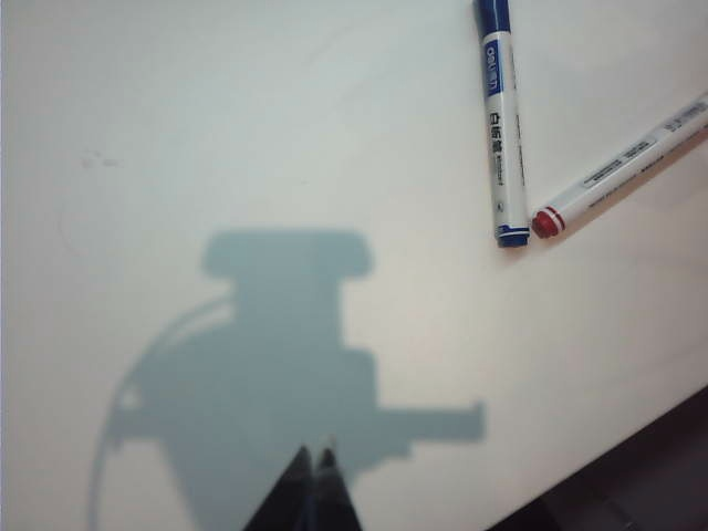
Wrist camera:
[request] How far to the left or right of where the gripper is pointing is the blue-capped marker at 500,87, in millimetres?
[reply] right: 79
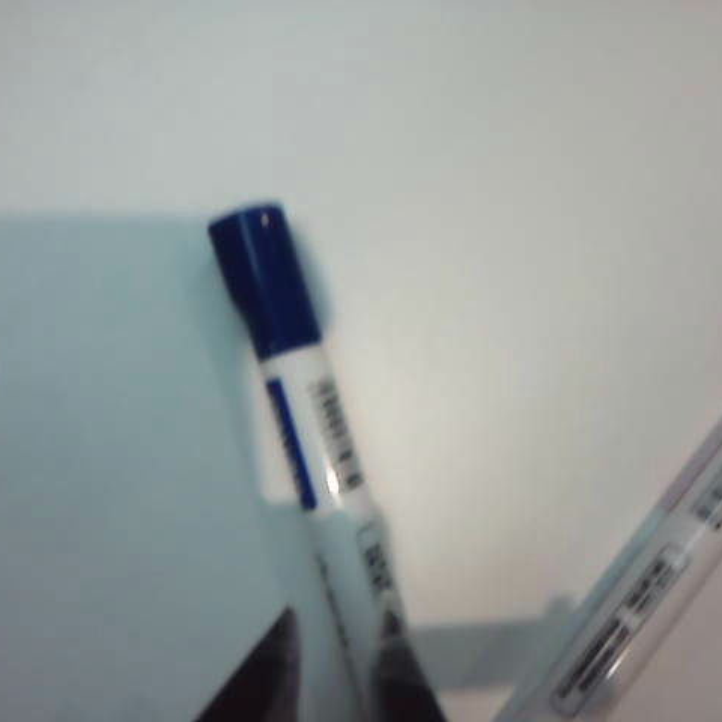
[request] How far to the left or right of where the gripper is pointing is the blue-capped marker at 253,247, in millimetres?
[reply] left: 23
